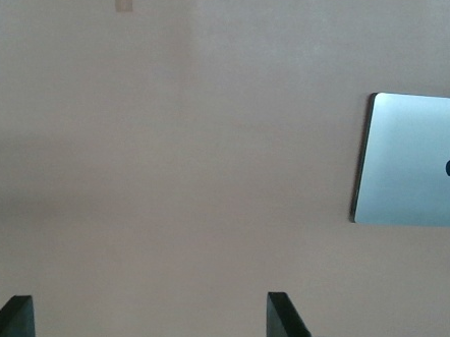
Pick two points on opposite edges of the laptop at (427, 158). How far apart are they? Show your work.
Actual span: about 21.0 cm
Endpoints: (425, 225), (430, 96)
Span in the image = sqrt((430 - 425)^2 + (225 - 96)^2) = 129 px
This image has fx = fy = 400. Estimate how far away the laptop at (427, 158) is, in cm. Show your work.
Depth = focal length * actual span / span in the image = 400 * 21.0 / 129 = 65.1 cm
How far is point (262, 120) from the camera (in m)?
0.595
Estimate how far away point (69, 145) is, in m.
0.580
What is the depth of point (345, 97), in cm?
59.7
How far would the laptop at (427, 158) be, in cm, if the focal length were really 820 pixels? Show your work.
Depth = focal length * actual span / span in the image = 820 * 21.0 / 129 = 133.5 cm
